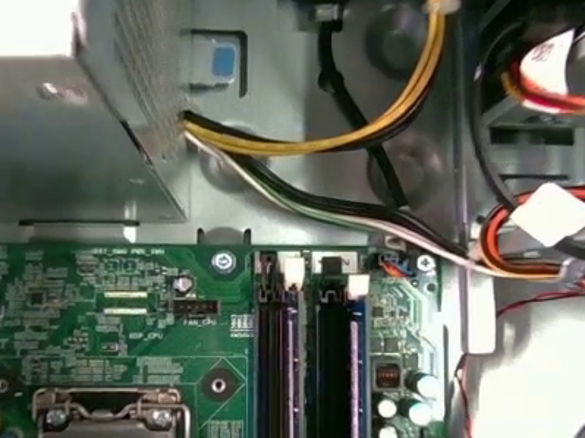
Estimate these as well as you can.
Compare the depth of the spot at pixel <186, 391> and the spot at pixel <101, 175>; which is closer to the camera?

spot at pixel <101, 175>

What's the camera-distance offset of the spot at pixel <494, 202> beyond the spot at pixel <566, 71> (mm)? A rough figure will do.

59

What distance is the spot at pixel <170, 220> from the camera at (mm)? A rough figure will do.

205

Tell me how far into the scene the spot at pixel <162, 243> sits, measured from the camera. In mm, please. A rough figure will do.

210

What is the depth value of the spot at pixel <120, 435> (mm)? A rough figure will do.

189

